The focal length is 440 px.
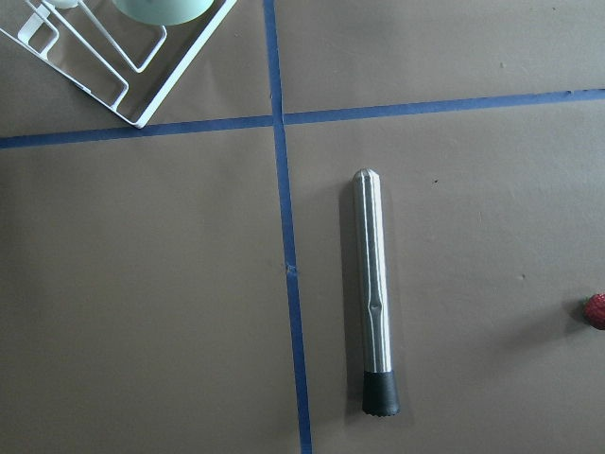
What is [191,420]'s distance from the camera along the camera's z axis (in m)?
0.38

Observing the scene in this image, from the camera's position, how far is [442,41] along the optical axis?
1.298 ft

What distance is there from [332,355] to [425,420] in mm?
101

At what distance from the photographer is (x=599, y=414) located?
1.281 ft

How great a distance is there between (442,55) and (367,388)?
0.30 m

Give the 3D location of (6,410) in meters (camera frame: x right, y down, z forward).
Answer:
(-0.259, 0.158, 0.381)

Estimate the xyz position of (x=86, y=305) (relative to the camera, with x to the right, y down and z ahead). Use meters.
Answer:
(-0.190, 0.067, 0.385)

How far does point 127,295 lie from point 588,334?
411mm

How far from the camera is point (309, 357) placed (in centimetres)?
38.8

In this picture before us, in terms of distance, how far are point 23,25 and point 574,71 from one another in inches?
19.54

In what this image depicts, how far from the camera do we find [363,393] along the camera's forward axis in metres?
0.38

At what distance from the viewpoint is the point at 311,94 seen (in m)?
0.39

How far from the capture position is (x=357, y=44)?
394mm

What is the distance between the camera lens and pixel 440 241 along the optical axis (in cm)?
39.2

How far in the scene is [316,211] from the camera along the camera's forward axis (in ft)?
1.28

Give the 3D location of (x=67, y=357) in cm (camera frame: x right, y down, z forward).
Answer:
(-20.6, 11.2, 38.3)

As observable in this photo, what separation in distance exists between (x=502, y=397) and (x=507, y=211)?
166 millimetres

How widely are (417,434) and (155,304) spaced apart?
0.26 m
